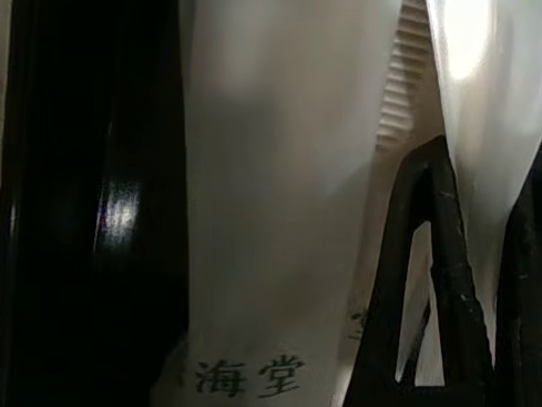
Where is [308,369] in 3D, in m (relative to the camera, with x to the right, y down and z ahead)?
(0.009, 0.037, 0.163)

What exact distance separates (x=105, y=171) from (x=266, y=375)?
56 millimetres

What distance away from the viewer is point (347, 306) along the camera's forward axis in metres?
0.16

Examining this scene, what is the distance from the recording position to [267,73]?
0.13 metres

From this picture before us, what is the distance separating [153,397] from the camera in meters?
0.17

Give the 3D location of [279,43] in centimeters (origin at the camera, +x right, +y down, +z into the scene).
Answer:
(0.2, -2.7, 12.5)

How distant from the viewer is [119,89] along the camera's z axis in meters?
0.14

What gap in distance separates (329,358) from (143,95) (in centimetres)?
6.8

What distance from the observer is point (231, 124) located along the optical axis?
13.6 cm

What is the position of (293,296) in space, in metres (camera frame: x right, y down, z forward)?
(0.005, 0.020, 0.155)

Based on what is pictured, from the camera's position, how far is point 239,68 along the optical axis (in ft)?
0.43

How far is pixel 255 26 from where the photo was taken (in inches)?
4.94

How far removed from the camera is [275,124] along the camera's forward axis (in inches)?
5.25

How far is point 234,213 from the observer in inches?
5.79
